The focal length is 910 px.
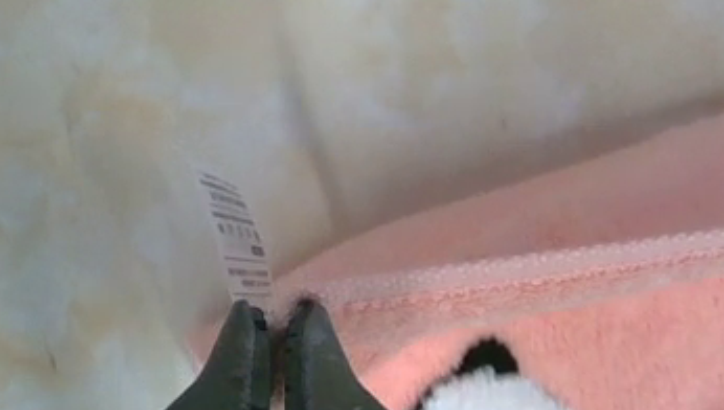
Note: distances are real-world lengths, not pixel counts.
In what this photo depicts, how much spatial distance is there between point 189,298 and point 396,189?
6.3cm

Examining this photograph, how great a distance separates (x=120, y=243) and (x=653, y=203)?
0.147m

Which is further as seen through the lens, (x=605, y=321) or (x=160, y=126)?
(x=605, y=321)

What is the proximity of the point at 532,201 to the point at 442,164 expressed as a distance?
0.087 ft

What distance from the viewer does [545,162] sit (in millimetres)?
250

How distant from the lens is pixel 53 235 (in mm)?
235

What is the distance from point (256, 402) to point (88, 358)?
15.2 centimetres

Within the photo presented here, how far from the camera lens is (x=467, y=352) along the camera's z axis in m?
0.251

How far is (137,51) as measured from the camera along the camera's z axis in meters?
0.235

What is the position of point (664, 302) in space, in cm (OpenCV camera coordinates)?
(8.3, 2.7, 26.0)

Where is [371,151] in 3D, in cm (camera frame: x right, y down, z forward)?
(0.2, -1.4, 24.4)

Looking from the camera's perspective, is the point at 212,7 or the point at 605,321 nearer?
the point at 212,7

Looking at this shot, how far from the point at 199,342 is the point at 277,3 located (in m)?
0.093

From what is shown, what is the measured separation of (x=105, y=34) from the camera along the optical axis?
23.4 centimetres

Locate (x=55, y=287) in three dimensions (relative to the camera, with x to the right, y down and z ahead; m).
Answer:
(-0.083, 0.022, 0.236)

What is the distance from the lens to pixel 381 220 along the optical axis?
24.6cm

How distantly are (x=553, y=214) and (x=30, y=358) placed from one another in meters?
0.147

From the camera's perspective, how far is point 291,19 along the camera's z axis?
24.0cm

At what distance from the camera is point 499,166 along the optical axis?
0.249 m

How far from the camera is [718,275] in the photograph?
0.261 meters
